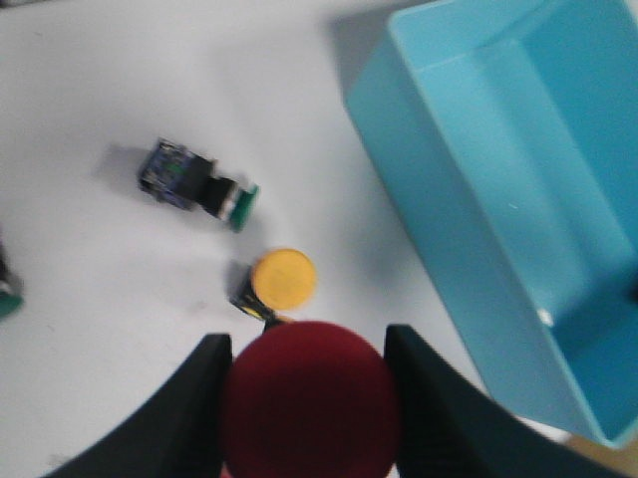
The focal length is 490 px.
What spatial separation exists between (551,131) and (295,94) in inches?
10.36

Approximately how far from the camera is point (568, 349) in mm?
437

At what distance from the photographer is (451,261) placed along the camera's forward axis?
14.67 inches

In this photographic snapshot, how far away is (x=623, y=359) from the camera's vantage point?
0.400 m

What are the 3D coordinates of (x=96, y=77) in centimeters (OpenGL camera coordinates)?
(-16.0, 10.1, -35.5)

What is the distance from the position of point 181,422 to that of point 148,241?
0.951 ft

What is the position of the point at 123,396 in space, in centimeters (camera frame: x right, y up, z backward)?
(-12.6, -11.6, -31.7)

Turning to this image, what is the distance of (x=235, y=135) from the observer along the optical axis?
1.250 feet

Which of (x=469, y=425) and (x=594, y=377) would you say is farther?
(x=594, y=377)

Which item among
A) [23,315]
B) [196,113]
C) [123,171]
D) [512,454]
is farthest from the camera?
[196,113]

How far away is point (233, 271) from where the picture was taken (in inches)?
14.08

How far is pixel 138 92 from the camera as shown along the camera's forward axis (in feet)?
1.189

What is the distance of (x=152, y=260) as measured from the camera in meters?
0.340

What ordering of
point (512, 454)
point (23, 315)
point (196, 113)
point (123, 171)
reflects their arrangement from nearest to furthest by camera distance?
point (512, 454)
point (23, 315)
point (123, 171)
point (196, 113)

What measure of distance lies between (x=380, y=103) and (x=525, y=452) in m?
0.331

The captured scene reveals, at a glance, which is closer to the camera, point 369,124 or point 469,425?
point 469,425

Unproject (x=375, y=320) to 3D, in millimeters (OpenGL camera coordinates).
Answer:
(44, -82, -386)

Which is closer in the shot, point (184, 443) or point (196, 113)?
point (184, 443)

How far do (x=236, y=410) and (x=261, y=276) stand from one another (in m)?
0.198

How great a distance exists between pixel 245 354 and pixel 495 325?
0.301 m

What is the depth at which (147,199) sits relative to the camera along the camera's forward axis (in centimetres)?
34.8

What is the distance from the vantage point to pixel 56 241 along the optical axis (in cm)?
32.3

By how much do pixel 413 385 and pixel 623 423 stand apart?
0.315 m
